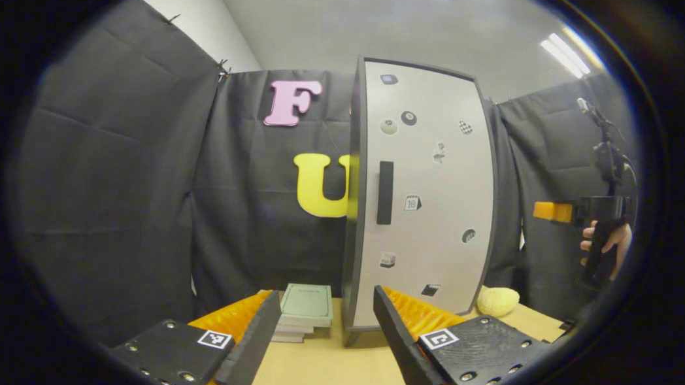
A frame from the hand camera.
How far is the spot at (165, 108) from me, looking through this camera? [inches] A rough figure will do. 23
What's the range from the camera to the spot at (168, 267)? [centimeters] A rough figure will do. 59
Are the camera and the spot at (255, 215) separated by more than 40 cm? yep
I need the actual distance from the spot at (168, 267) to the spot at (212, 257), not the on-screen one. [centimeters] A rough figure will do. 24
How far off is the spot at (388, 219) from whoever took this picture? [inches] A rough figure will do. 16
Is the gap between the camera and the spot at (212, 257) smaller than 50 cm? nope
